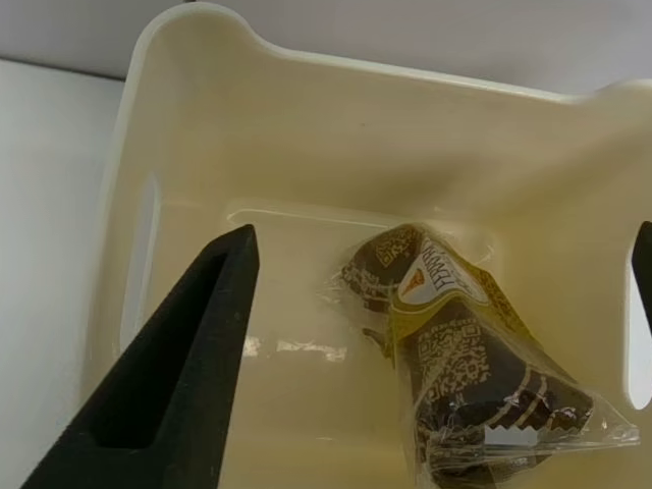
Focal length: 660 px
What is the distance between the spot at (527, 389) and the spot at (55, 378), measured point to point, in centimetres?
17.2 centimetres

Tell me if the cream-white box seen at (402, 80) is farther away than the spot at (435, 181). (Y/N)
N

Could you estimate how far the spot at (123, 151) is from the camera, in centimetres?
13.8 centimetres

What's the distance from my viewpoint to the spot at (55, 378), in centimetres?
24.2 centimetres

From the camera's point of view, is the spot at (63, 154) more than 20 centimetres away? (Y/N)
Y

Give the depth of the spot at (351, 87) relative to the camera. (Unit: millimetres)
165 millimetres

